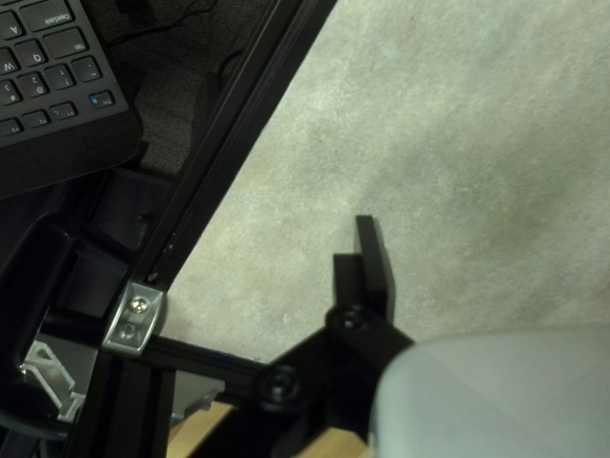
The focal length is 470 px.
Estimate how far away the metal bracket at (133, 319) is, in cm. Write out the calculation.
Real size ≈ 3.4 cm
Edges: (120, 352), (147, 286)
Size in pixels = sqrt((147 - 120)^2 + (352 - 286)^2) = 71 px
Distance from the camera = focal length * real size / size in pixels = 470 * 3.4 / 71 = 22.5 cm
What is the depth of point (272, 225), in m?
0.232
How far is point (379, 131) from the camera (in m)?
0.215
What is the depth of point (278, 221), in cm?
23.1
